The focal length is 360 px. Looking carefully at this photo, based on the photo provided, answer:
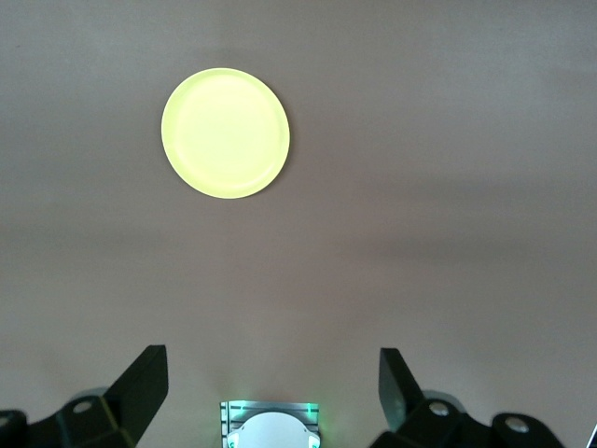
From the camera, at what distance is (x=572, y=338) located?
66.1cm

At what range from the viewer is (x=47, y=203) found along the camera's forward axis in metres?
0.573

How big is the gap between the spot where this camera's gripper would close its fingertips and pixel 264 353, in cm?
54.0

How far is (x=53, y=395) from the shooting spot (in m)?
0.701

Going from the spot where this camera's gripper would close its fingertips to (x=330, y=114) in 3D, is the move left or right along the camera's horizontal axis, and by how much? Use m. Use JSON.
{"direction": "right", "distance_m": 0.055}

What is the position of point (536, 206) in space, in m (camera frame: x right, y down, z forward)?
(0.381, -0.030, 0.578)

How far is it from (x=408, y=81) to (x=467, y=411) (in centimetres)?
64.1

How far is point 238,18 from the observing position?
488mm

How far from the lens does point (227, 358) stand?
67.4 cm

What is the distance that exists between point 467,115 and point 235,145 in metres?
0.348

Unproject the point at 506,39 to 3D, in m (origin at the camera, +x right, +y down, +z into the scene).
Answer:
(0.287, -0.259, 0.497)

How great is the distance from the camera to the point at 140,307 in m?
0.637

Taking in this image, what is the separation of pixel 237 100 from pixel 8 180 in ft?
1.262

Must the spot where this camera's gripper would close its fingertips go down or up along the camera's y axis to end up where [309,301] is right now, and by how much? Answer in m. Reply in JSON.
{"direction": "down", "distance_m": 0.074}

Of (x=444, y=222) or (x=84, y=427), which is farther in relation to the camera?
(x=444, y=222)

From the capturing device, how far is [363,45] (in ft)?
1.639

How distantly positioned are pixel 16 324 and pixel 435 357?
0.771 metres

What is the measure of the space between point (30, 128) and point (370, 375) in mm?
708

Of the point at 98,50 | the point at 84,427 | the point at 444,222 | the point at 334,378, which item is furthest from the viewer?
the point at 334,378

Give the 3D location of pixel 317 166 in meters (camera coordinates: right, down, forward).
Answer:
(0.026, -0.090, 0.556)

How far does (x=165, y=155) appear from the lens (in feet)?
1.804

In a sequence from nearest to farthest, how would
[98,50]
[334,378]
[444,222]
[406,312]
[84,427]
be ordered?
[84,427] < [98,50] < [444,222] < [406,312] < [334,378]

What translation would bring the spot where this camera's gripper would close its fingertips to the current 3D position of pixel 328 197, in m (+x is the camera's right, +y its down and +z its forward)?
(0.055, -0.104, 0.409)

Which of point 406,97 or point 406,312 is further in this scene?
point 406,312

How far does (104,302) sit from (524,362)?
30.79 inches

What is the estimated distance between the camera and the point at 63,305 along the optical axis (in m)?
0.635

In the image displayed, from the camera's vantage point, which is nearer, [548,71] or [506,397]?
[548,71]
